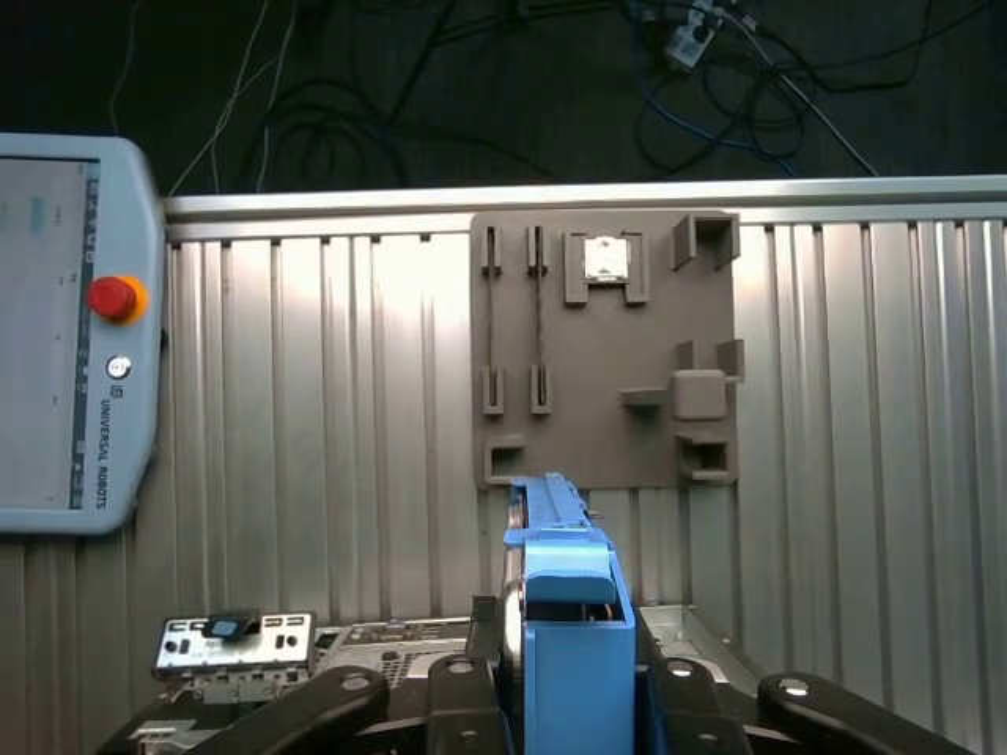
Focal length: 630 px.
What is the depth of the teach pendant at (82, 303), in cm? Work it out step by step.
Physical size ≈ 29.3 cm
Edges: (82, 137), (82, 534)
Size in pixels = 534 − 137 = 397 px
Distance = focal length × physical size ÷ size in pixels = 630 × 29.3 ÷ 397 = 46.5 cm
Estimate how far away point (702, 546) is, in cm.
48.8
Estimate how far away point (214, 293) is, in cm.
49.0
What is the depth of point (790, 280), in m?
0.496
